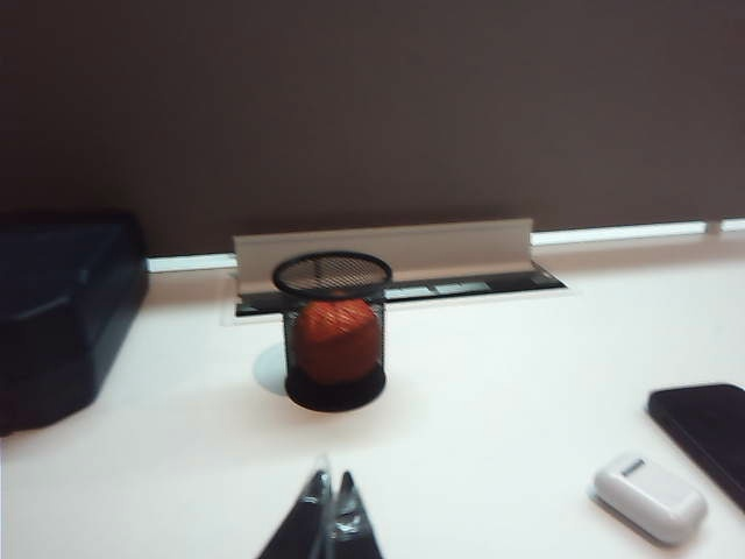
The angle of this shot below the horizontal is 23°.
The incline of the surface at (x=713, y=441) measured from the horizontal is 1°.
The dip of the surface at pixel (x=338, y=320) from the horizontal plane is 66°.
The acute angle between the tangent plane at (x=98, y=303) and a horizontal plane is 87°.
